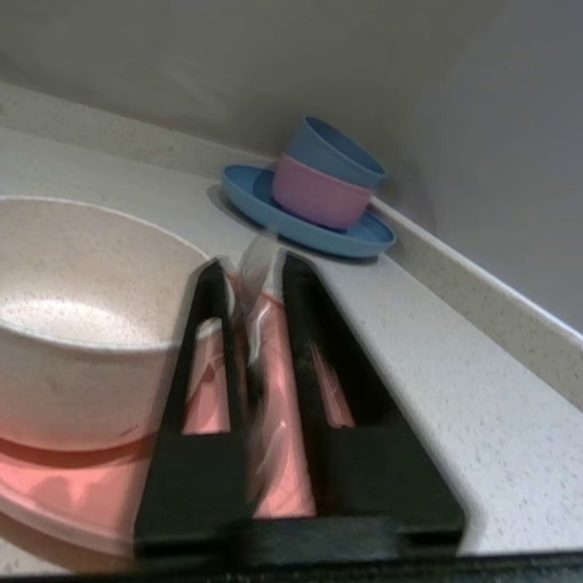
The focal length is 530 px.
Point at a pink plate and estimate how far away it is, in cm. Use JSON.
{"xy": [65, 492], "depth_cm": 16.8}
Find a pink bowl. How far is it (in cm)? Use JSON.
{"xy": [317, 197], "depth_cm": 58.1}
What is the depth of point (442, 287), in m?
0.548
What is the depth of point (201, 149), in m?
0.643
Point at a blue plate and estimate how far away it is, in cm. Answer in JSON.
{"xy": [264, 211], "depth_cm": 52.6}
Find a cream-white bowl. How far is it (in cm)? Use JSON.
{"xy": [55, 276], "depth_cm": 23.5}
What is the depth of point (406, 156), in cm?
65.3
